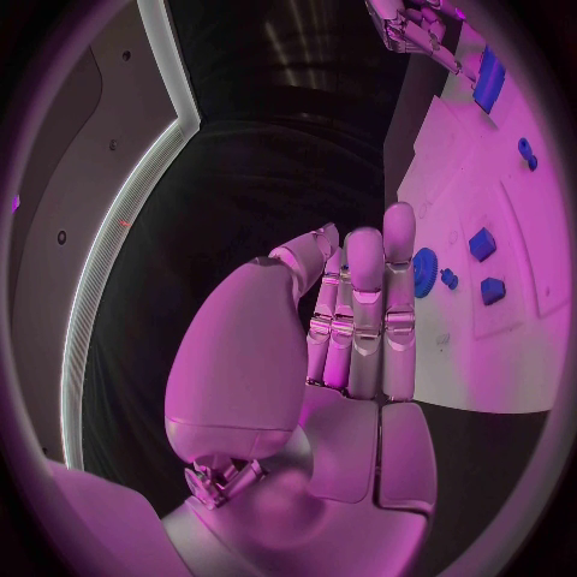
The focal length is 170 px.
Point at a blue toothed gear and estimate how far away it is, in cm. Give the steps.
Location: (426, 265)
Edges: (425, 248), (425, 295)
Size in pixels = 295 - 248 = 47 px
Real size: about 5.0 cm
Distance = focal length * real size / size in pixels = 170 * 5.0 / 47 = 18.1 cm
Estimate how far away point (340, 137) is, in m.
0.822
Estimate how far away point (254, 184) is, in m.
0.823
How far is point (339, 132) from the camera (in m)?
0.826
